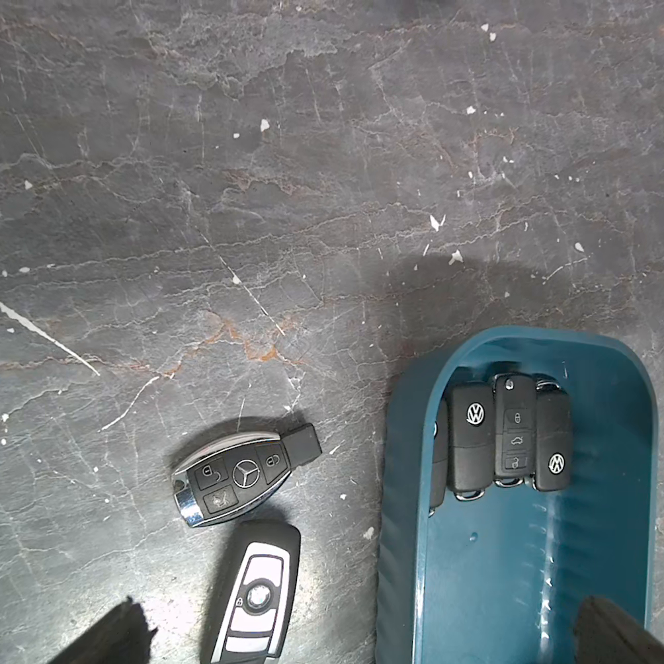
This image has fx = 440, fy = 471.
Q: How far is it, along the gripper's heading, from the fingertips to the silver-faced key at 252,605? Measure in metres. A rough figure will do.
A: 0.09
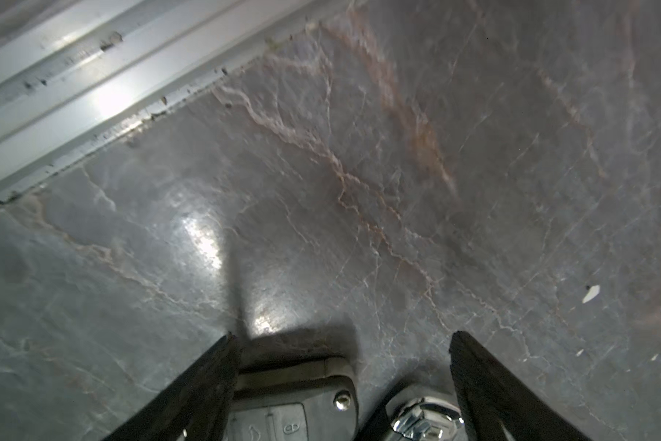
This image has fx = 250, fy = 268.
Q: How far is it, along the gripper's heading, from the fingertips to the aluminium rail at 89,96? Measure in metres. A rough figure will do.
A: 0.02
